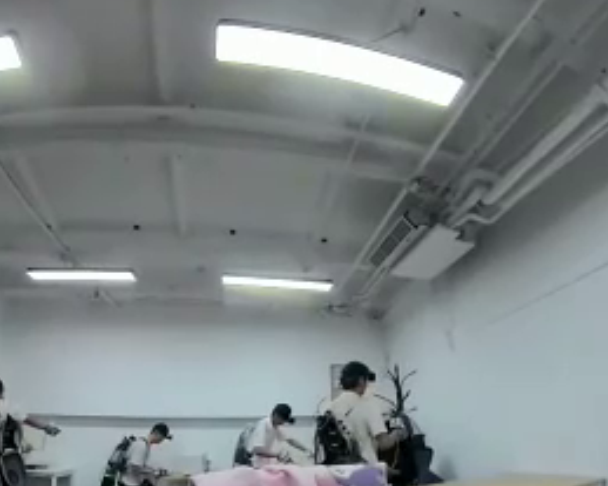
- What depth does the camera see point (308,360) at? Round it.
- ~528 cm
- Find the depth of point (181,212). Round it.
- ~396 cm
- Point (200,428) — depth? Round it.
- ~453 cm
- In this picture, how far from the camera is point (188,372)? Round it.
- ~488 cm
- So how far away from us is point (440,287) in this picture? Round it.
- ~422 cm
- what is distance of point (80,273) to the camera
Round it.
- ~374 cm
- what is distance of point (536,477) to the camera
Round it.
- ~192 cm
